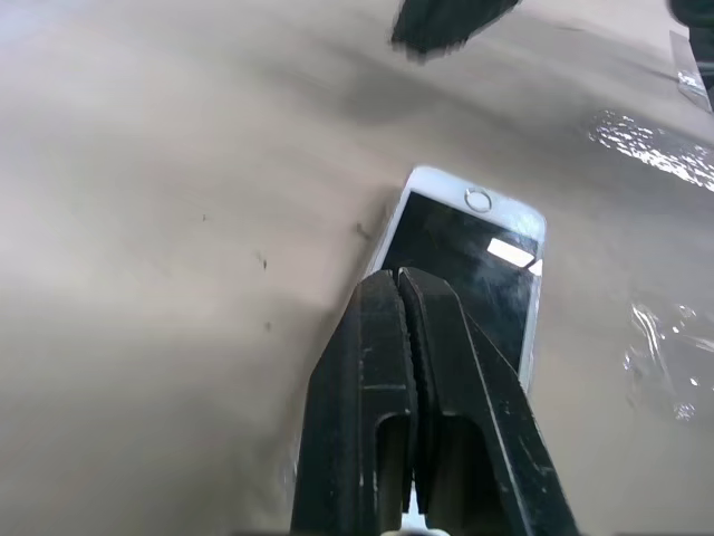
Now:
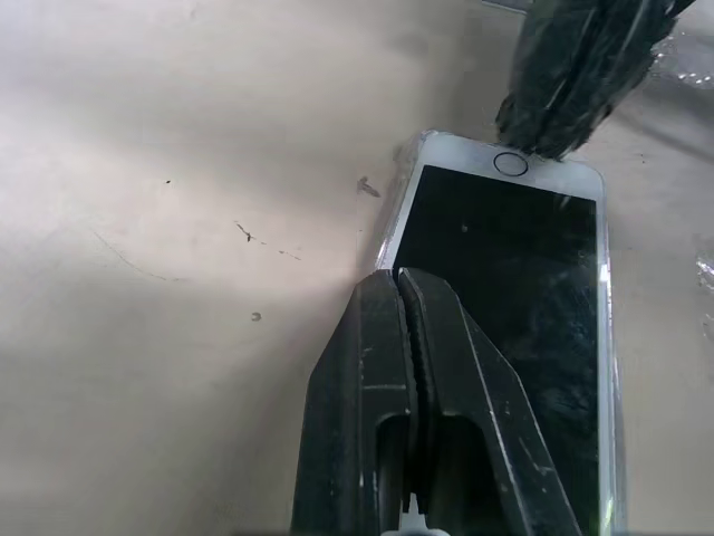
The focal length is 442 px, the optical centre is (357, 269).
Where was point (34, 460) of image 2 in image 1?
[97, 428]
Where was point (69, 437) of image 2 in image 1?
[124, 413]
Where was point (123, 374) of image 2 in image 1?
[166, 370]
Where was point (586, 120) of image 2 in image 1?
moved
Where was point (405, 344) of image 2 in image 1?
on the gripper
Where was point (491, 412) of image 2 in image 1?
on the gripper
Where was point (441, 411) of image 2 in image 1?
on the gripper
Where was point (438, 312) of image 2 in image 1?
on the gripper
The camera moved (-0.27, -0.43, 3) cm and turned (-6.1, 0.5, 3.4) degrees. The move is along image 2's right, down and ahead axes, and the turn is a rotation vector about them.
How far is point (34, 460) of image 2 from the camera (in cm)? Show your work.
In image 1: (97, 428)
Lens distortion: small
Corrected for the turn = (97, 428) rotated by (6.1, -0.5, -3.4) degrees = (109, 392)
Parallax in x = 109 - 34 = 75 px
Pixels from centre = 109 - 357 = -248 px
Depth = (focal length * move right - pixels from centre * move ahead) / parallax = (442 * (-0.27) - (-248) * 3) / 75 = (-119.34 - (-744)) / 75 = 624.66 / 75 = 8.3 cm
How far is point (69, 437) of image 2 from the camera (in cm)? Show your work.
In image 1: (124, 413)
Lens distortion: small
Corrected for the turn = (124, 413) rotated by (6.1, -0.5, -3.4) degrees = (133, 376)
Parallax in x = 133 - 69 = 64 px
Pixels from centre = 133 - 357 = -224 px
Depth = (focal length * move right - pixels from centre * move ahead) / parallax = (442 * (-0.27) - (-224) * 3) / 64 = (-119.34 - (-672)) / 64 = 552.66 / 64 = 8.6 cm
